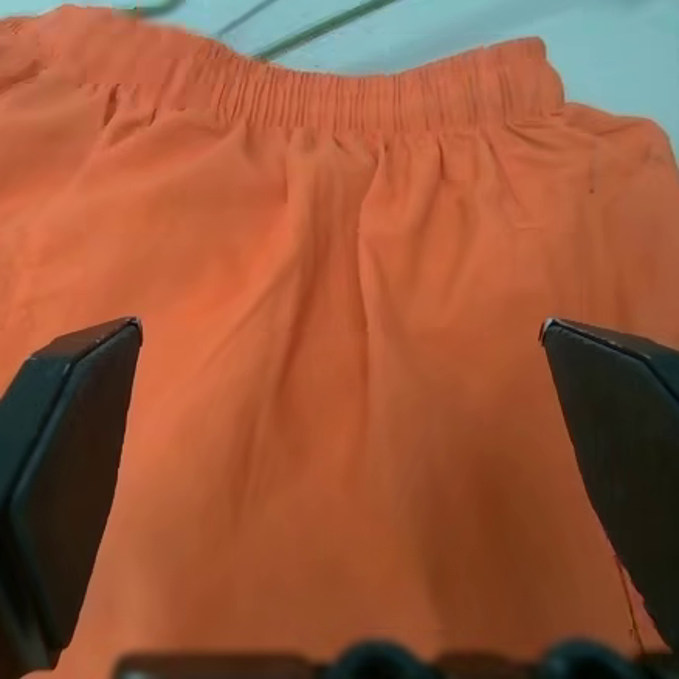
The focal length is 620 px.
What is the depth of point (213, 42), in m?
0.235
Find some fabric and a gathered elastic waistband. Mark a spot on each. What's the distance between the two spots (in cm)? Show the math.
Fabric: pixel (341, 253), depth ≈ 19.7 cm
Gathered elastic waistband: pixel (169, 67), depth ≈ 23.1 cm
Offset in the image plane ≈ 9.6 cm
Depth offset = 23.1 − 19.7 = 3.4 cm
Total distance = √(offset in the image plane² + depth offset²) = √(9.6² + 3.4²) = 10.2 cm
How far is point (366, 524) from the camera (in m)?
0.158
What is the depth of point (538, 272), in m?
0.185
